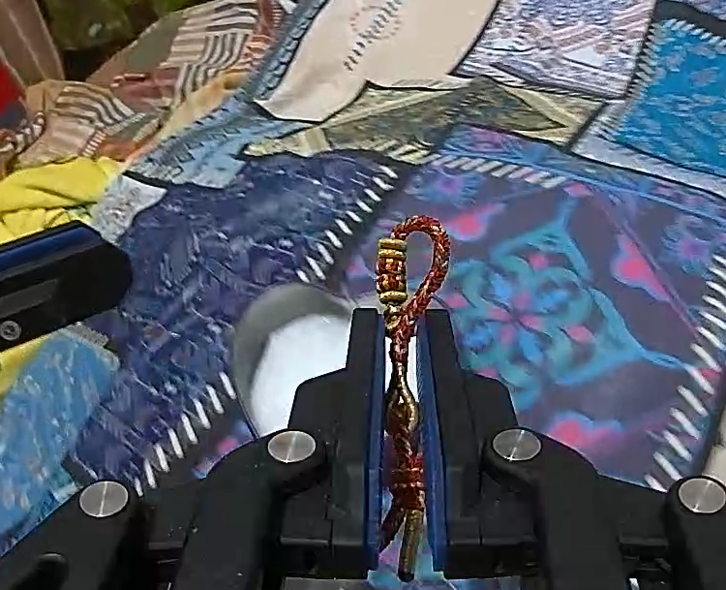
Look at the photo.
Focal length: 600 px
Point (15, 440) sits 16.3 in from the camera.
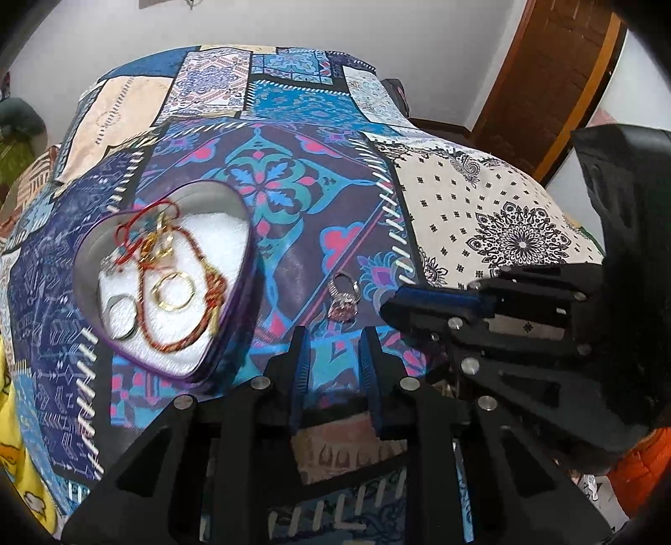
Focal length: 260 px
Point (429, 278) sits 6.9 in from the camera.
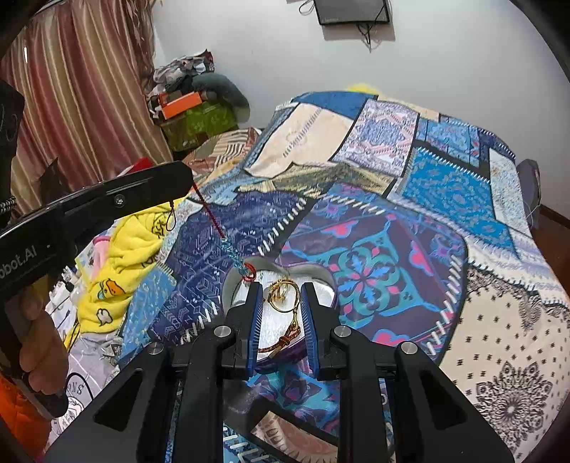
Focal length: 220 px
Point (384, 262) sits 7.6 in from the camera.
